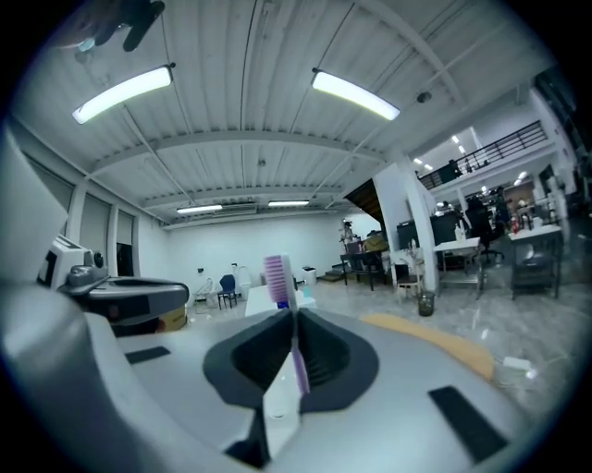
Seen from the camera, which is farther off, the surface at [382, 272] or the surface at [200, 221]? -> surface at [200, 221]
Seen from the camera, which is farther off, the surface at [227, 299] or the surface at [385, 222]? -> surface at [227, 299]
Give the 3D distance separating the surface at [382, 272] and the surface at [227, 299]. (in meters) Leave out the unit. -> 4.48
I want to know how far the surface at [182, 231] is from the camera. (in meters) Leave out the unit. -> 3.96
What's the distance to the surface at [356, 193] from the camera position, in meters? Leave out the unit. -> 4.17
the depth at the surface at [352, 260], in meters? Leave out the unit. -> 3.87
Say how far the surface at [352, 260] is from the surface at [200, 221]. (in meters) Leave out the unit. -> 4.82
